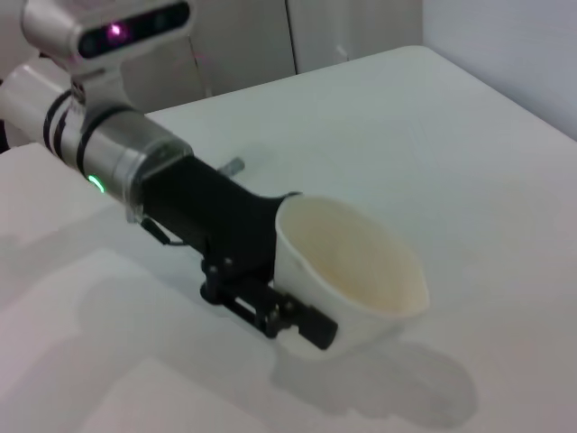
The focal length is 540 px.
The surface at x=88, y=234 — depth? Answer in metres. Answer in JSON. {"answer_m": 0.550}
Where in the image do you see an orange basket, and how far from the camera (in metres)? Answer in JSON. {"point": null, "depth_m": null}
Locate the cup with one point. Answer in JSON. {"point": [352, 271]}
